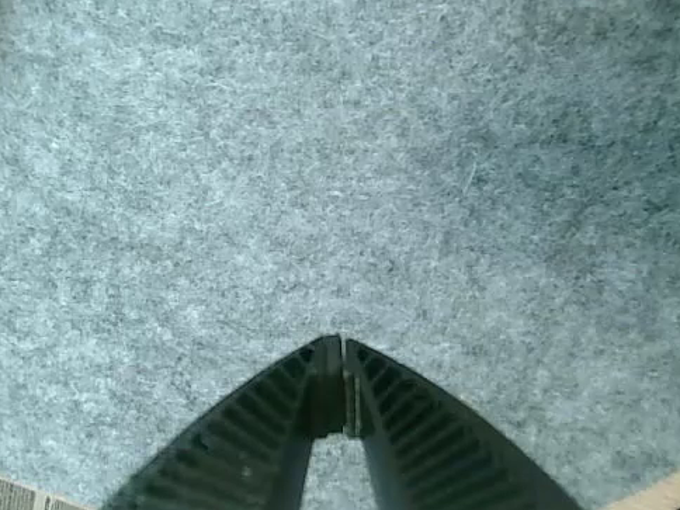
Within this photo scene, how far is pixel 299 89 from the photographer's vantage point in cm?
16.9

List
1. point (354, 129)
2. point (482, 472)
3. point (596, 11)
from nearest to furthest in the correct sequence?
point (482, 472) < point (596, 11) < point (354, 129)

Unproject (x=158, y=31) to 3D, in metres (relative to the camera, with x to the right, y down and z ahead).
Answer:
(-0.048, -0.060, 0.172)

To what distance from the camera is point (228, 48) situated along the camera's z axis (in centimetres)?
17.0

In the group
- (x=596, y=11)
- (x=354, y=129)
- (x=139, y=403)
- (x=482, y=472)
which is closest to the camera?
(x=482, y=472)

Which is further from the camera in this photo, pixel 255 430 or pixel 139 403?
pixel 139 403

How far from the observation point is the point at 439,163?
0.167 meters

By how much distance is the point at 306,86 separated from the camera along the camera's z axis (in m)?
0.168

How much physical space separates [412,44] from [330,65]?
22 mm

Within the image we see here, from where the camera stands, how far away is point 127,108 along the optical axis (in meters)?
0.180

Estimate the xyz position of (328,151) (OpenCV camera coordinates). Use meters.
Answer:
(-0.003, -0.028, 0.172)

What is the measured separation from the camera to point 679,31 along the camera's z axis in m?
0.147

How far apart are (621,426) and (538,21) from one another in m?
0.113

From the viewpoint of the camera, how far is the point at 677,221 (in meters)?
0.159

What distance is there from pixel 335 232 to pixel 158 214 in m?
0.052

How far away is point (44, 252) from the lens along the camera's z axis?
199 millimetres

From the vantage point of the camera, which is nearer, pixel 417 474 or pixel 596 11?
pixel 417 474

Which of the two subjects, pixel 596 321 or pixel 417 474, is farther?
pixel 596 321

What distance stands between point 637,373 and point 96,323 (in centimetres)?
16.1

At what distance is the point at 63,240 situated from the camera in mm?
197

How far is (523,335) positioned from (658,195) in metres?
0.051

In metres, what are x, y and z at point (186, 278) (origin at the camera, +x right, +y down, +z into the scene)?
(-0.046, 0.007, 0.192)

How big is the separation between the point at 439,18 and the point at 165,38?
7.3cm
